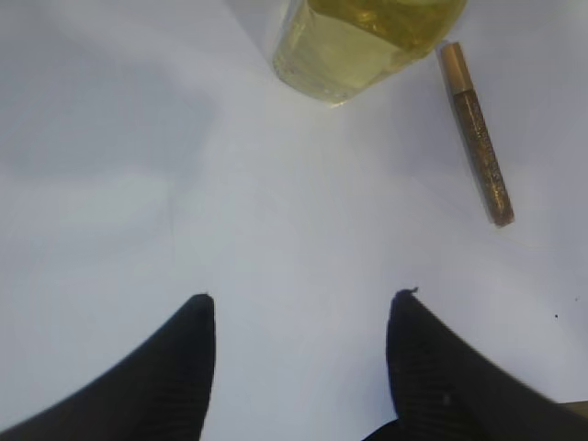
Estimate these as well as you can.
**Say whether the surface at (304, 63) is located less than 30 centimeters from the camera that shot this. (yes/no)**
yes

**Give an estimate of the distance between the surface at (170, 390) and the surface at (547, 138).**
33 centimeters

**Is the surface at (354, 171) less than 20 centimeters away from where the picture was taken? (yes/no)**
no

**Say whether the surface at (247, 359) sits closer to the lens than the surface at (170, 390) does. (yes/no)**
no

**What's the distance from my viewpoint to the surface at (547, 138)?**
33 centimeters

